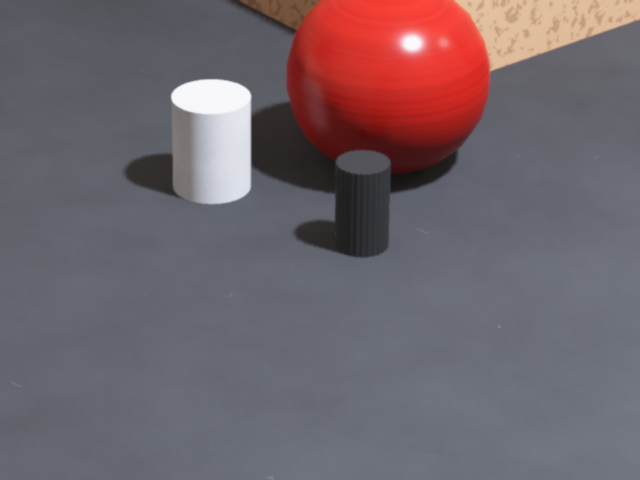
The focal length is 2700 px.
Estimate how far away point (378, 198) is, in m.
0.868
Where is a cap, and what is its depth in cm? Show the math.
Location: (362, 203)
Edge pixels: (360, 256), (363, 150)
Size in pixels = sqrt((363 - 360)^2 + (256 - 150)^2) = 106 px
Physical size ≈ 3.4 cm
Distance = focal length * physical size / size in pixels = 2700 * 3.4 / 106 = 86.6 cm
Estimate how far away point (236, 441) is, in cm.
77.8
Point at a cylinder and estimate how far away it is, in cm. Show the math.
Location: (211, 141)
Edge pixels: (211, 80), (211, 203)
Size in pixels = 203 - 80 = 123 px
Physical size ≈ 4.2 cm
Distance = focal length * physical size / size in pixels = 2700 * 4.2 / 123 = 92.2 cm
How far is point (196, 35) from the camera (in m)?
1.031
